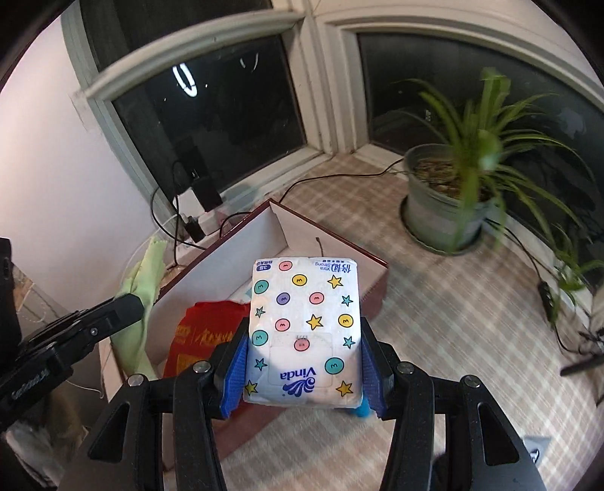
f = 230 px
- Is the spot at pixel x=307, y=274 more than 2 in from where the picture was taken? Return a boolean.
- true
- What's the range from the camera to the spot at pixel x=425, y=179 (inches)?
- The spot at pixel x=425, y=179 sits about 11.5 in away.
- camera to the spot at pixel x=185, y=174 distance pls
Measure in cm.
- Roughly 39.2 cm from the viewpoint.
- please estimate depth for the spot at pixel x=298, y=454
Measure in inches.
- Looks like 7.9 in.
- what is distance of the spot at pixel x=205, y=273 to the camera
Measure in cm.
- Roughly 29.1 cm.
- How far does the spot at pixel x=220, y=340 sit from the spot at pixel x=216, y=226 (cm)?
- I'd say 25.8 cm.
